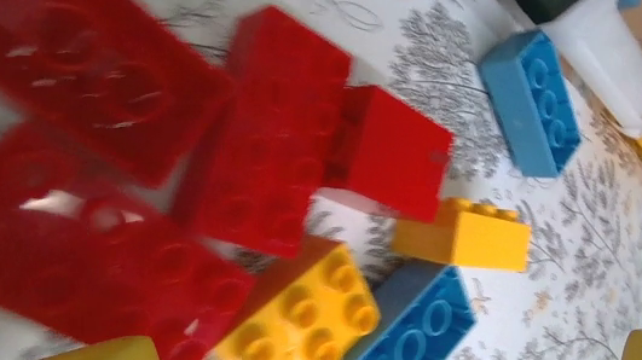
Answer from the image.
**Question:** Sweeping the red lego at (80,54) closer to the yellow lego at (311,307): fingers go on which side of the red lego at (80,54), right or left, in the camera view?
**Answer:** Left.

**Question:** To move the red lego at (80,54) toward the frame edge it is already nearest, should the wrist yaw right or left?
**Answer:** Right.

